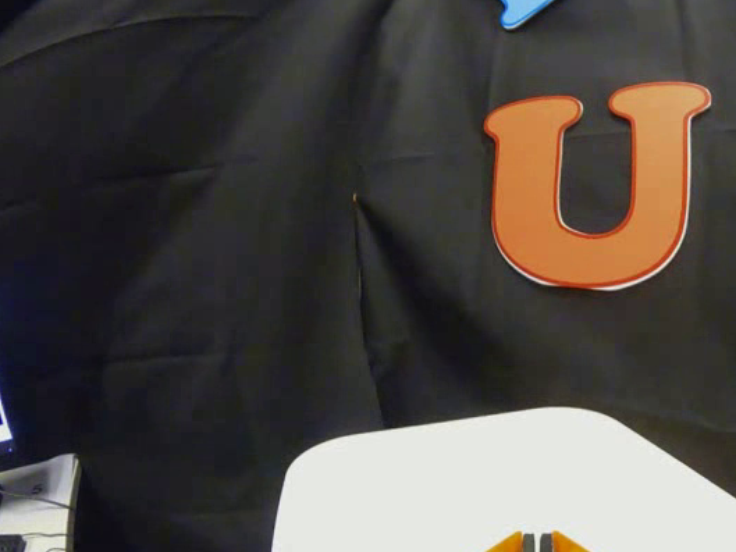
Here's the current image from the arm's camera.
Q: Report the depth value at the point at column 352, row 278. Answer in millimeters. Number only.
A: 794
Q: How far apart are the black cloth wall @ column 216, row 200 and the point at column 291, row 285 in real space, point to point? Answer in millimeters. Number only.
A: 220
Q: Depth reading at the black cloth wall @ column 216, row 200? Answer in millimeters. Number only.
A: 741
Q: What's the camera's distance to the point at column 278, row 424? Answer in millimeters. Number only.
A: 766
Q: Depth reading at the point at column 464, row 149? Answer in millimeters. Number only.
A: 631
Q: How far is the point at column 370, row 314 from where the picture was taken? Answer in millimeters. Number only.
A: 780
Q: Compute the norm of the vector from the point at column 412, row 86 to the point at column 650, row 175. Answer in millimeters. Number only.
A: 456
